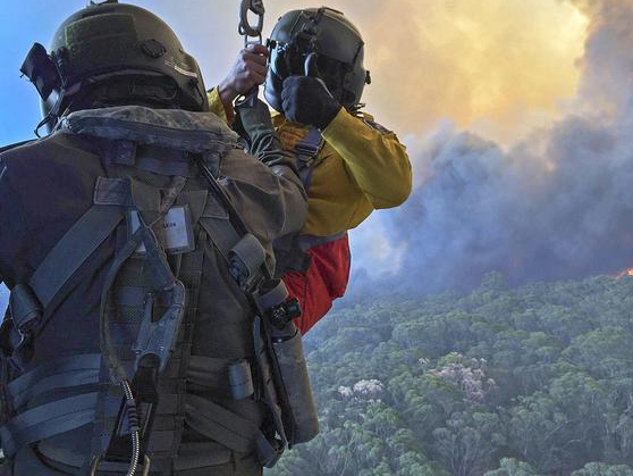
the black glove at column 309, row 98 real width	0.4 feet
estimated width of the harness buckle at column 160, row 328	0.2 feet
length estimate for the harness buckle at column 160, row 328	0.6 feet
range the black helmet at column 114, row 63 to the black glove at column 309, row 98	1.5 feet
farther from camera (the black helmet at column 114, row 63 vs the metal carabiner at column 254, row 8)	the metal carabiner
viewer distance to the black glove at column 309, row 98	8.2 feet
